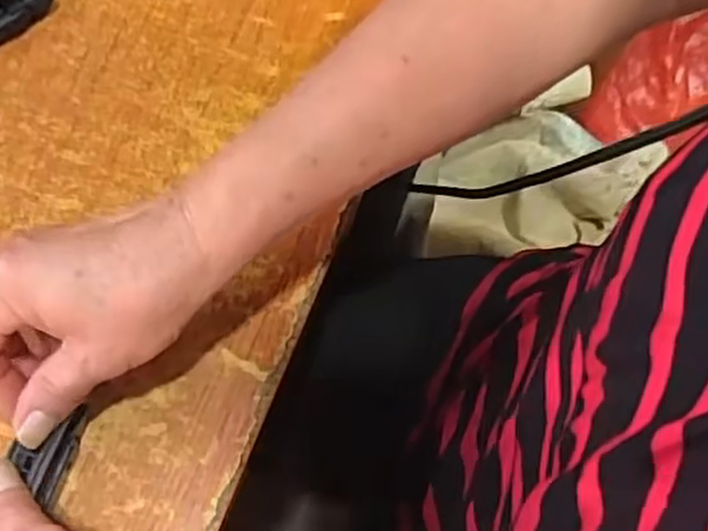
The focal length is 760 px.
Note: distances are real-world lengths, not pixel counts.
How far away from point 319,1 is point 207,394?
0.231 meters

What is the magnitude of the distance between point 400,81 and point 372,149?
0.087 ft

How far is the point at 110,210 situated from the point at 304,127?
146 mm

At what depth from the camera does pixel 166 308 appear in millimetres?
303

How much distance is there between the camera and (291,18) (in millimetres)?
455

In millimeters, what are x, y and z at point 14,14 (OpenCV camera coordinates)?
(-189, -135, 432)

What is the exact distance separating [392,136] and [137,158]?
162 millimetres

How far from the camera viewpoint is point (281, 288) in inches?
15.62

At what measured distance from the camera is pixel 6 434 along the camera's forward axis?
1.156 ft

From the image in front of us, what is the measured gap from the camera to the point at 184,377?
1.217 ft

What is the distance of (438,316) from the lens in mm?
501

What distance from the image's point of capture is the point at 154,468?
353 mm

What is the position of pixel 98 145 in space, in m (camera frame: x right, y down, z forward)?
(-0.140, -0.063, 0.416)

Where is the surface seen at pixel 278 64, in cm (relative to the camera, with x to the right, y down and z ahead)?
(-4.5, -10.6, 44.5)

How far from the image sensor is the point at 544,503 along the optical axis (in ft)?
0.882

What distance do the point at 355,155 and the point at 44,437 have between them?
17.9 centimetres

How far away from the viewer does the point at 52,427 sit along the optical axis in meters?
0.319
